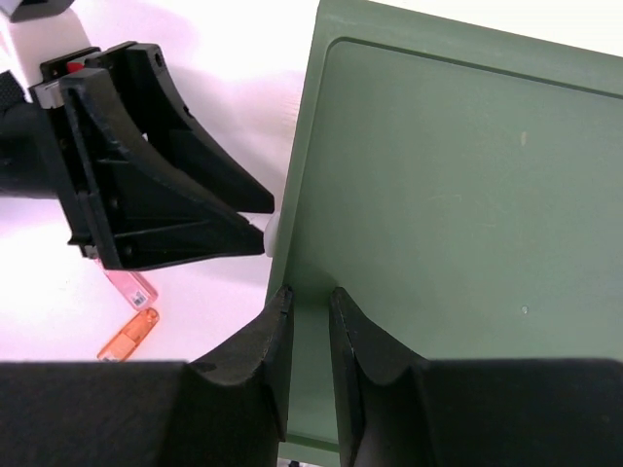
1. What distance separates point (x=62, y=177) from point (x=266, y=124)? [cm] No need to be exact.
19 cm
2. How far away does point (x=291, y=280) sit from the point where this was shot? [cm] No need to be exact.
15 cm
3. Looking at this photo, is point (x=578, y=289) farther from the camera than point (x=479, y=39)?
Yes
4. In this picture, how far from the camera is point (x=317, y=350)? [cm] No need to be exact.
16 cm
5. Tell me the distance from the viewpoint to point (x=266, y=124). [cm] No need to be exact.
34 cm
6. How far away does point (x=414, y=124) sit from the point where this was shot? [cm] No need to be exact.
13 cm
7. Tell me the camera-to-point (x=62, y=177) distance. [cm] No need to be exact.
18 cm
